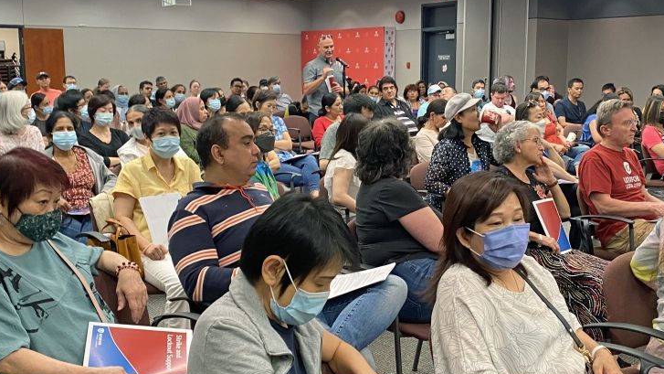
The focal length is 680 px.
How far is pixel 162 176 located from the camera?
142 inches

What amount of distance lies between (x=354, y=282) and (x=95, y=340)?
97 cm

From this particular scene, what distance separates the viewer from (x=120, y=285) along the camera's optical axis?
2304 mm

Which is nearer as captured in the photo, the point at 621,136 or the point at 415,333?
the point at 415,333

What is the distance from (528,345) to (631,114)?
8.02 ft

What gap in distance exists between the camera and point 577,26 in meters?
13.1

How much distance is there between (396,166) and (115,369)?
1.54 metres

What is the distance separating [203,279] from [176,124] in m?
1.60

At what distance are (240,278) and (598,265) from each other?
2.24 m

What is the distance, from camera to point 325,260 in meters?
1.43

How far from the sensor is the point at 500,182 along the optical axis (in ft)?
6.50

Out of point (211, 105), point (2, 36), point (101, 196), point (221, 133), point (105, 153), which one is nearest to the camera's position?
point (221, 133)

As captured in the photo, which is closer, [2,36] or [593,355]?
[593,355]

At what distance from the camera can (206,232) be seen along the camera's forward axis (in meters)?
2.39

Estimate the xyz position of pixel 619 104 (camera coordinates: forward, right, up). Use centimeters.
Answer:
(393, 168, 48)

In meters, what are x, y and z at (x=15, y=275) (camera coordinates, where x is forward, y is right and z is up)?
(1.98, -0.90, -0.25)

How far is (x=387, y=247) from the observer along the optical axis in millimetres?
2913

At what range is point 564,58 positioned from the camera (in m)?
13.2

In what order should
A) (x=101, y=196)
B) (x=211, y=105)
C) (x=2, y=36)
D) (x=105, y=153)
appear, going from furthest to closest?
(x=2, y=36)
(x=211, y=105)
(x=105, y=153)
(x=101, y=196)

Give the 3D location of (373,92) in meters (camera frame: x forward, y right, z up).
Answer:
(11.27, 0.68, 1.55)

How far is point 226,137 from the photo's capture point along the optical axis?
102 inches

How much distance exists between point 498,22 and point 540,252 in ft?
31.8

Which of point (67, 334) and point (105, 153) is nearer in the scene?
point (67, 334)
